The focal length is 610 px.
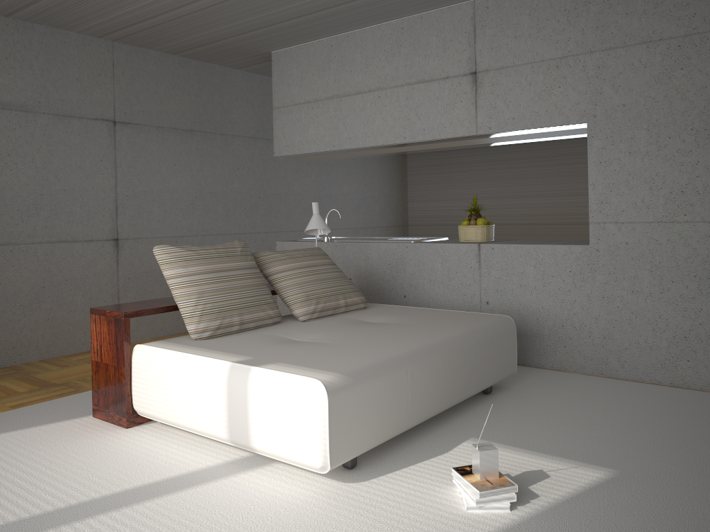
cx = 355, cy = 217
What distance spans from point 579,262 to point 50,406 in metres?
4.04

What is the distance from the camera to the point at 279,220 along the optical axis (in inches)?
322

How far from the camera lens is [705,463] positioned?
3.07 meters

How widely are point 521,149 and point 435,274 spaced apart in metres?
4.45

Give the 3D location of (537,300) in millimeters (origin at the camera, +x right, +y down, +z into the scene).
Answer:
(1499, 684, 5030)

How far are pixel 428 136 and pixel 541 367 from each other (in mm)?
2245

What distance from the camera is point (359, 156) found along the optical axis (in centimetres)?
705

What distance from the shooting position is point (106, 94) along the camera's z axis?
20.6ft

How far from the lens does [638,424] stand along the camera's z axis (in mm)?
3654

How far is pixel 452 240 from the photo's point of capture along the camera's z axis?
6079 millimetres

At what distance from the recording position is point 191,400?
3406 mm

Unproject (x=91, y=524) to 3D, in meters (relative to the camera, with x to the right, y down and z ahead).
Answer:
(-1.11, 1.30, 2.59)

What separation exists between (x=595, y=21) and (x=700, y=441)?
120 inches

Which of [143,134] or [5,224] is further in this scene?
[143,134]

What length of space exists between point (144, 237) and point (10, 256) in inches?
53.8

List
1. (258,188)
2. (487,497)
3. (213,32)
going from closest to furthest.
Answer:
(487,497)
(213,32)
(258,188)

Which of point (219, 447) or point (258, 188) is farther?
point (258, 188)

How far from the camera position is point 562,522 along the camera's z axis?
2.52m

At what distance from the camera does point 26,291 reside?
5.62m

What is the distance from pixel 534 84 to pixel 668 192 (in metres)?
1.34

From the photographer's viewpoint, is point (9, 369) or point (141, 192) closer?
point (9, 369)

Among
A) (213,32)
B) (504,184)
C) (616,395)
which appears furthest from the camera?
(504,184)

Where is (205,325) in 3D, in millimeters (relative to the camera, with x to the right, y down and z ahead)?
(-940, 681, 3856)
